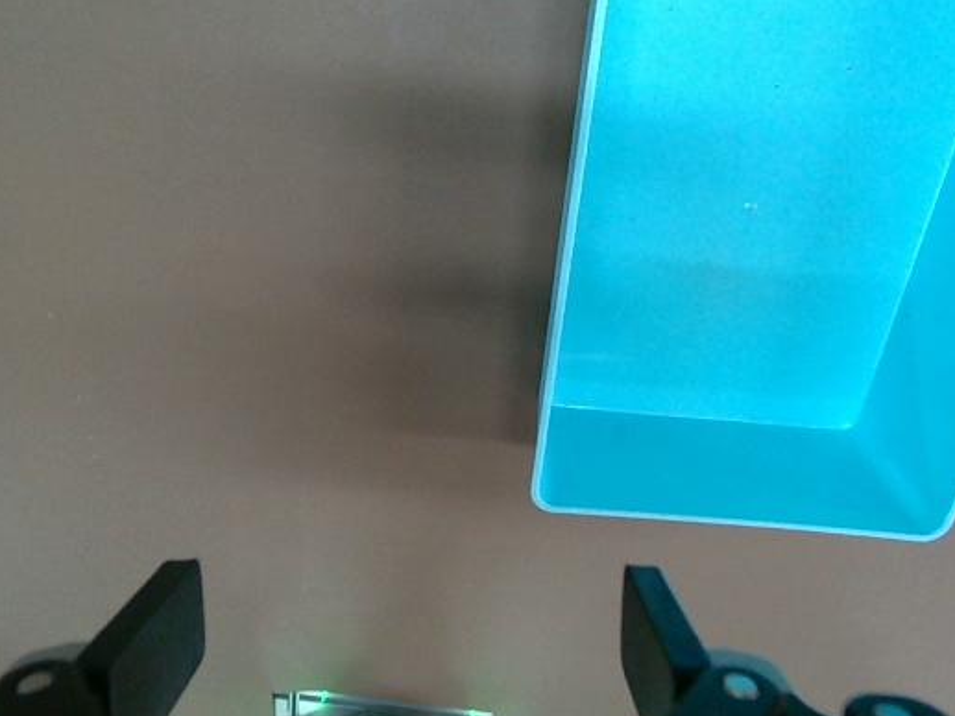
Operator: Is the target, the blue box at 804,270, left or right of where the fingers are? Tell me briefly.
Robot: Relative to the gripper, the blue box at 804,270 is on the right.
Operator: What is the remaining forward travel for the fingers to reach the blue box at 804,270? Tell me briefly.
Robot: The approach depth from the fingertips to the blue box at 804,270 is about 29.5 centimeters.
